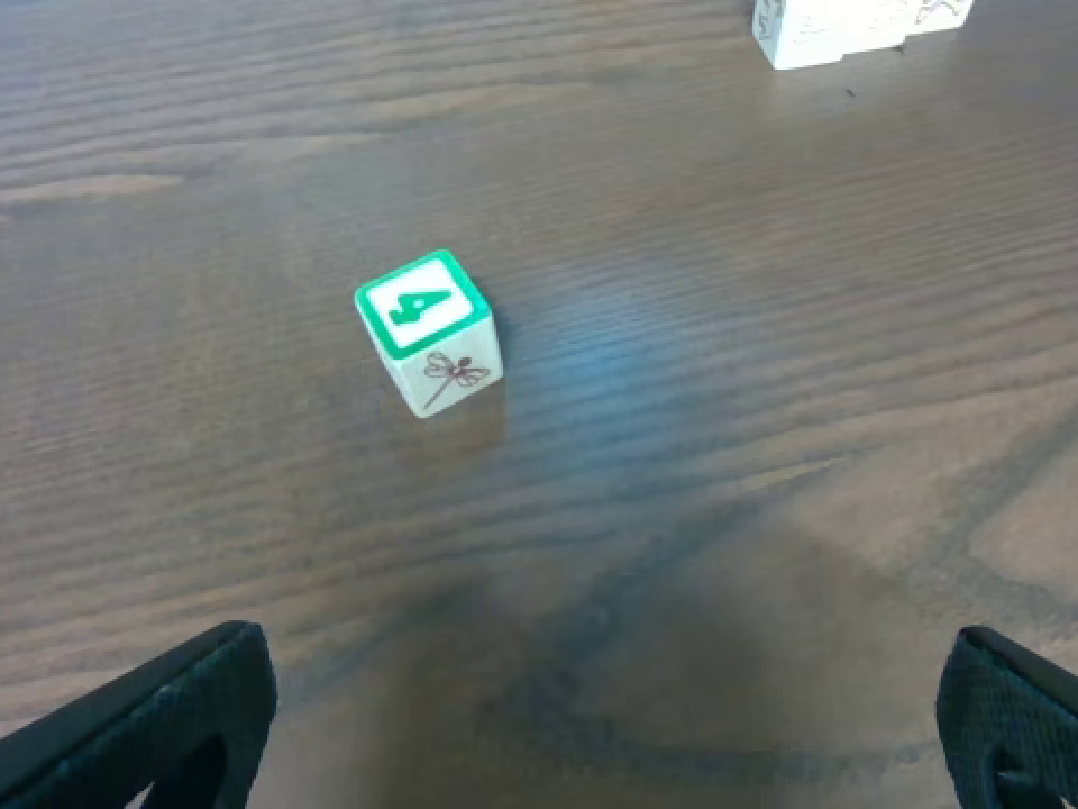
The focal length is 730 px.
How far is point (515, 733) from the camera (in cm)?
17.1
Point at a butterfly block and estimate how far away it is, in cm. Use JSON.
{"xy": [423, 306], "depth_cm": 19.8}
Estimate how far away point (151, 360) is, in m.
0.23
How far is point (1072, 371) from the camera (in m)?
0.22
